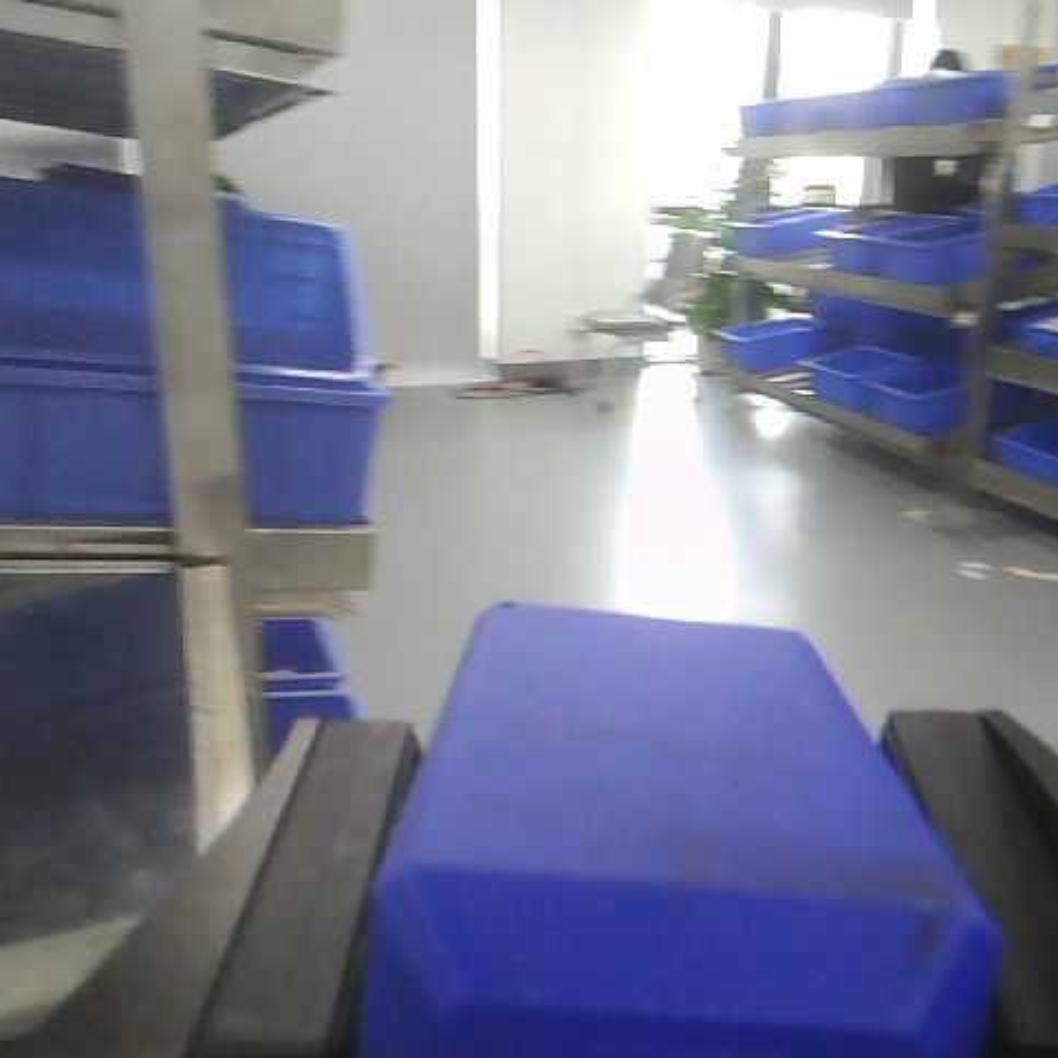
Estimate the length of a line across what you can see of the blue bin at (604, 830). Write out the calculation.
Physical size ≈ 4.1 cm
Opposite edges: (395, 830), (931, 830)
Apparent size = 931 − 395 = 536 px
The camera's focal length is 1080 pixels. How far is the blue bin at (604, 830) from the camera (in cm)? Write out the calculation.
Distance = focal length × physical size ÷ apparent size = 1080 × 4.1 ÷ 536 = 8.3 cm
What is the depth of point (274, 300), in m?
1.384
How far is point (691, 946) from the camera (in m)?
0.072
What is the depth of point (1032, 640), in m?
3.266
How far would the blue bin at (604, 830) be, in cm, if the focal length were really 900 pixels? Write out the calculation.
Distance = focal length × physical size ÷ apparent size = 900 × 4.1 ÷ 536 = 6.9 cm
